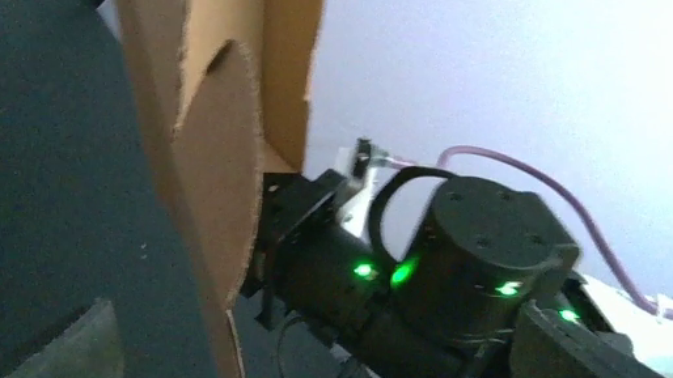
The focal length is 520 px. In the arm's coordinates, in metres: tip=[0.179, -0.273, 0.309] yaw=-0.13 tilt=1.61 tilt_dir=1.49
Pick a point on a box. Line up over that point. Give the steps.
Box: pixel (220, 89)
Spot straight below the gripper: below the picture
Gap right in the picture ≈ -0.044 m
Gap up in the picture ≈ 0.025 m
Picture right, in the arm's axes = (cos(yaw), sin(yaw)) = (cos(-0.13), sin(-0.13)) = (0.992, -0.130)
Picture up, in the arm's axes = (-sin(yaw), cos(yaw)) = (0.130, 0.992)
Move = gap right · picture right + gap up · picture up = -0.044 · (0.992, -0.130) + 0.025 · (0.130, 0.992) = (-0.040, 0.031) m
Goal = tip + move = (0.179, -0.273) + (-0.040, 0.031) = (0.139, -0.242) m
Distance to move = √((-0.040)² + 0.031²) = 0.051 m
Already lined up (within 0.02 m)? 0.051 ≥ 0.02, so no
